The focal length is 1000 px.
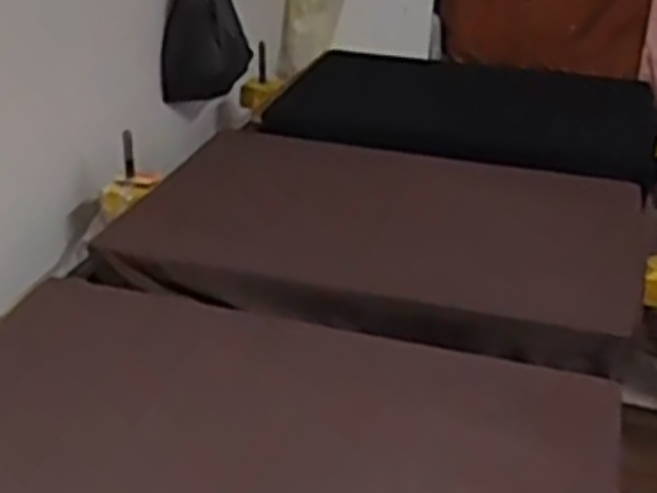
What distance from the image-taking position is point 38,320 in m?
0.995

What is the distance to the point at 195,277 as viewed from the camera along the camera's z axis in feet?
3.702

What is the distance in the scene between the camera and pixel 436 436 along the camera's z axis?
0.927 metres

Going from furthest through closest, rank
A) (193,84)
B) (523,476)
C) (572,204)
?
1. (193,84)
2. (572,204)
3. (523,476)

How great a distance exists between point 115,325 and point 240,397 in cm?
14.7

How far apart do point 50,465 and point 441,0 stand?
1.412 m

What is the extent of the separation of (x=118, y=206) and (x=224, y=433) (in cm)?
46.8

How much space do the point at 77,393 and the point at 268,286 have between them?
0.246 metres

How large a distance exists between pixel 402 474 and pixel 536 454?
127mm

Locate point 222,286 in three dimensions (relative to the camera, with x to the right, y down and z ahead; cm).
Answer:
(-11.9, 4.5, 112.5)

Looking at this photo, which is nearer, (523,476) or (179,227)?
(523,476)

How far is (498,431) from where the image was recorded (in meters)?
0.910

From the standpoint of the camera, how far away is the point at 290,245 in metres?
1.602

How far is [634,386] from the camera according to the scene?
94.78 inches

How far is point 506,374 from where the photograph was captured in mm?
947

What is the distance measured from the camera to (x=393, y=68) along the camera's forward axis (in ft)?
5.668

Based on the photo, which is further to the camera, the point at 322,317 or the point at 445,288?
the point at 445,288

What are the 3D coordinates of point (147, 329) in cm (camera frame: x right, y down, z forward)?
(-18.2, 8.3, 100.8)

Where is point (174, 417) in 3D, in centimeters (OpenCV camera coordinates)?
(-15.0, 16.6, 98.2)

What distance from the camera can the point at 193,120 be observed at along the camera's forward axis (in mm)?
1687

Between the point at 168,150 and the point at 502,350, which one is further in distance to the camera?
the point at 168,150

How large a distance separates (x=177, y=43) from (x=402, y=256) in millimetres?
484

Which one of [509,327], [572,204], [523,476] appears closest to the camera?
[523,476]
